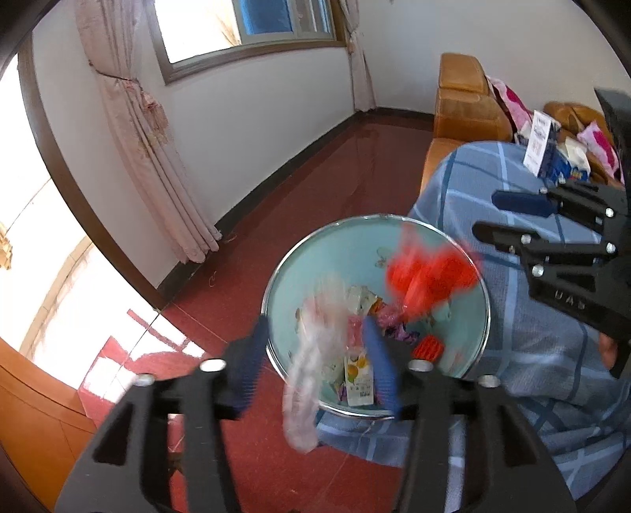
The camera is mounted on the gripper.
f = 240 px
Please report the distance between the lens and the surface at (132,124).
roughly 53.5 cm
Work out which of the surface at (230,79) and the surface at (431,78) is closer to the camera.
the surface at (230,79)
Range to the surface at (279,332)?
roughly 22.7 cm
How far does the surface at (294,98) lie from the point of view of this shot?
roughly 137.0 cm
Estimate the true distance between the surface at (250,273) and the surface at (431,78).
roughly 244.0 cm
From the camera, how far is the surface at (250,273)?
roughly 108.2 cm
